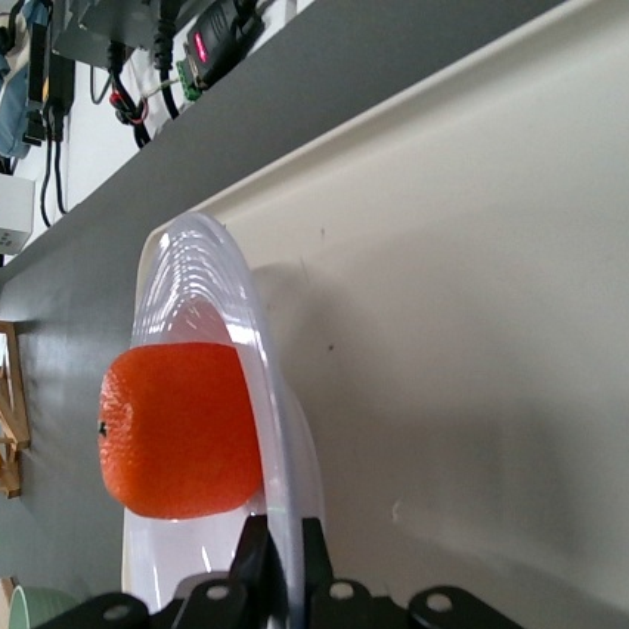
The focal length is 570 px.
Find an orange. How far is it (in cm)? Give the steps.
Position in the image: (179, 446)
Opposite edges: (163, 344), (188, 517)
Size in pixels = sqrt((188 - 163)^2 + (517 - 344)^2) = 175 px
True size: about 6.3 cm
Depth = focal length * true size / size in pixels = 570 * 6.3 / 175 = 20.5 cm
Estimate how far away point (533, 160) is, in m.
0.157
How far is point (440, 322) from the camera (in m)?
0.181
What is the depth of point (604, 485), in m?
0.136
